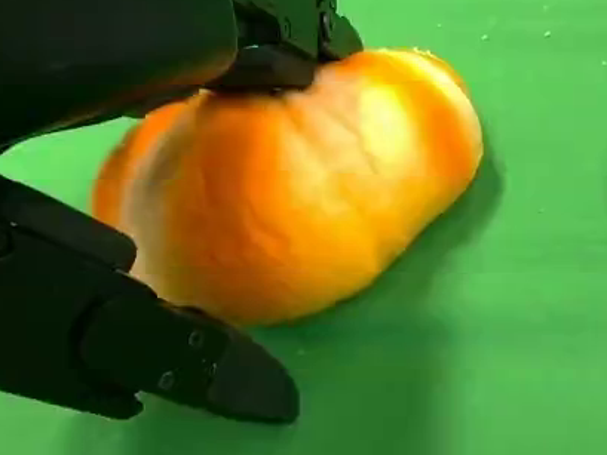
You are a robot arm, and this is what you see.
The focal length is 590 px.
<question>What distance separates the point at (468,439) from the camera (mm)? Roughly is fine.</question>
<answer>The point at (468,439) is at a depth of 120 millimeters.</answer>
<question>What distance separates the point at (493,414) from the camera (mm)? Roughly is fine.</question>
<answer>The point at (493,414) is at a depth of 122 millimeters.</answer>
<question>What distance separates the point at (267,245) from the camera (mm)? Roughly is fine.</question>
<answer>The point at (267,245) is at a depth of 130 millimeters.</answer>
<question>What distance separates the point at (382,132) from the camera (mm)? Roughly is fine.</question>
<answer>The point at (382,132) is at a depth of 137 millimeters.</answer>
